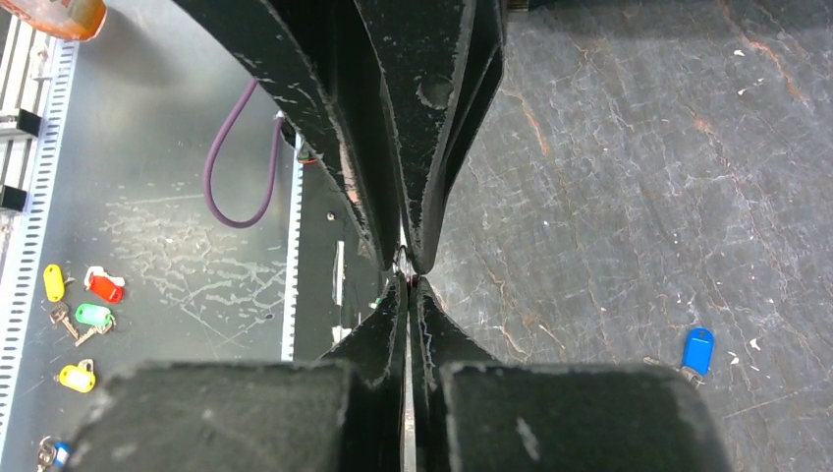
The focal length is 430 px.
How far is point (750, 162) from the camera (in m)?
0.441
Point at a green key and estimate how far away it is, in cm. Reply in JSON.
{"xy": [93, 315], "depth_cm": 50.5}
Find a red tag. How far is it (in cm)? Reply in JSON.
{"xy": [108, 290], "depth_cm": 51.1}
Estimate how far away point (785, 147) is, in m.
0.439
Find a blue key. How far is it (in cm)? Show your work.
Pixel: (698, 351)
Edge pixels: (693, 368), (704, 329)
Size in the image = √((704 − 693)² + (368 − 329)²) = 41 px
Physical size ≈ 4.0 cm
Distance from the camera = focal length × physical size / size in the image = 430 × 4.0 / 41 = 42.0 cm
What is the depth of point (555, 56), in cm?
49.6
